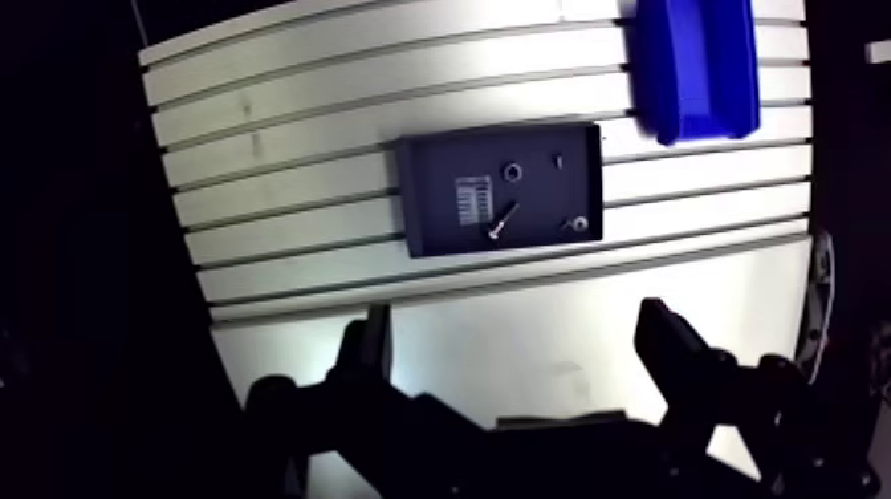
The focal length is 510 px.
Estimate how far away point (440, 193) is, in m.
0.536
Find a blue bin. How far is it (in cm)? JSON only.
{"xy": [694, 68], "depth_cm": 48.0}
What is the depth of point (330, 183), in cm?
54.2
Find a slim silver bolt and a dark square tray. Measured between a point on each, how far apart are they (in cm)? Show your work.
Slim silver bolt: at (507, 219), depth ≈ 53.7 cm
Dark square tray: at (431, 179), depth ≈ 53.2 cm
Offset across the image ≈ 9.0 cm
Depth offset = 53.7 - 53.2 = 0.5 cm
Distance = √(offset across the image² + depth offset²) = √(9.0² + 0.5²) = 9.0 cm
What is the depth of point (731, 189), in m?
0.534
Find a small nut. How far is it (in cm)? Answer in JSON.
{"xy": [513, 173], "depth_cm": 52.4}
